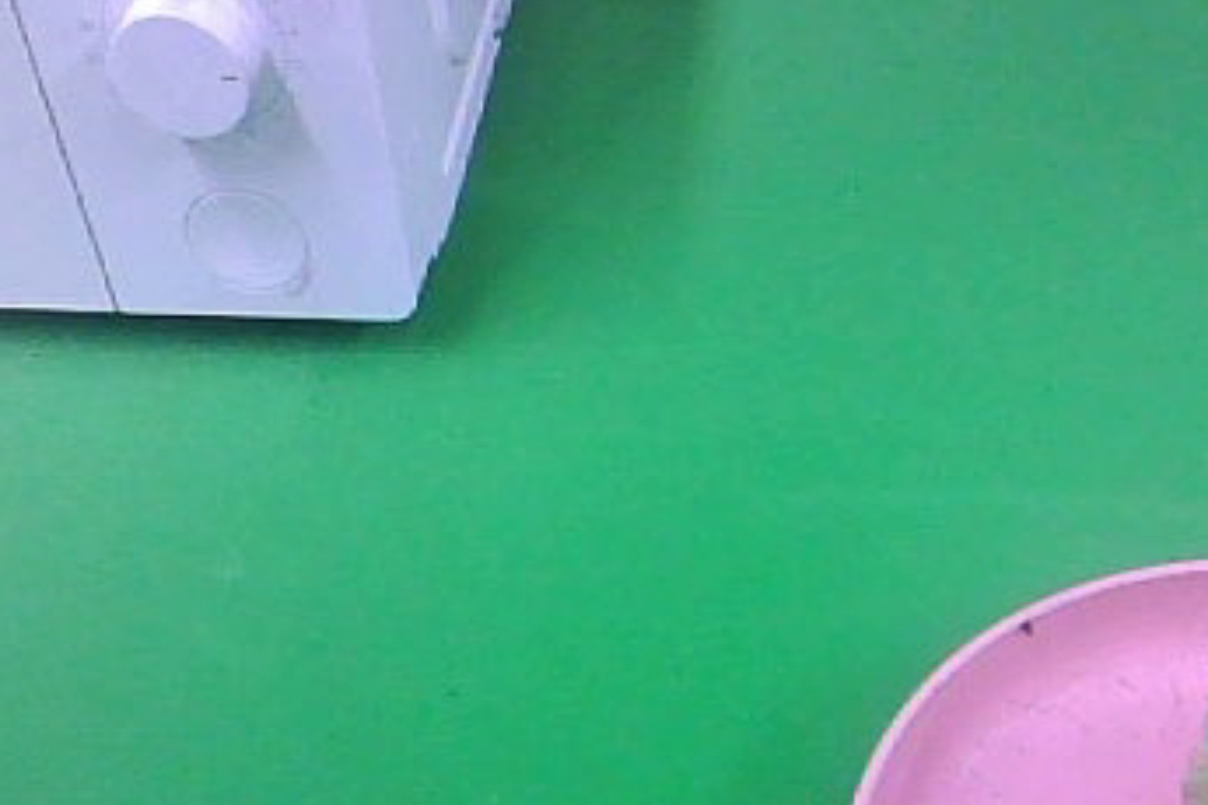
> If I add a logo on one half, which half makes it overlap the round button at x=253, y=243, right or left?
Left
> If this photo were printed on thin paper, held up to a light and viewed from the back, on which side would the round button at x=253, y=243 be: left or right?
Right
